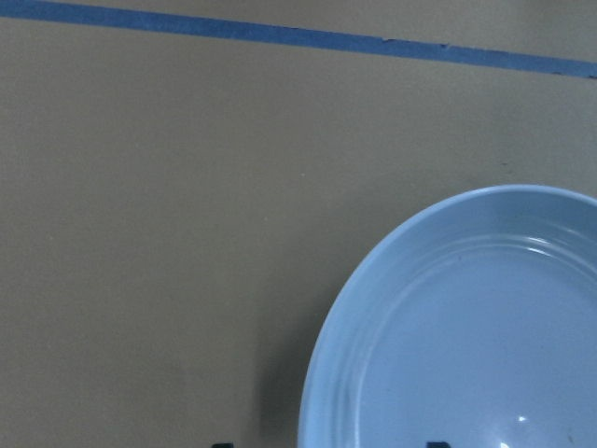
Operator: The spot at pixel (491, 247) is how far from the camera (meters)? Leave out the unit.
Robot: 0.186
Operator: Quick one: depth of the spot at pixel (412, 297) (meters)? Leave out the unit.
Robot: 0.178
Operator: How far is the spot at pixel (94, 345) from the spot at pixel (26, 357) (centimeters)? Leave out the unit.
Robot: 2.4
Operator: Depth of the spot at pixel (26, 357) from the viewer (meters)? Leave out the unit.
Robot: 0.161
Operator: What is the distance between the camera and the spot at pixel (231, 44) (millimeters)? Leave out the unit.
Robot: 197
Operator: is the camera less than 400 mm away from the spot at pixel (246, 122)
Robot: Yes.
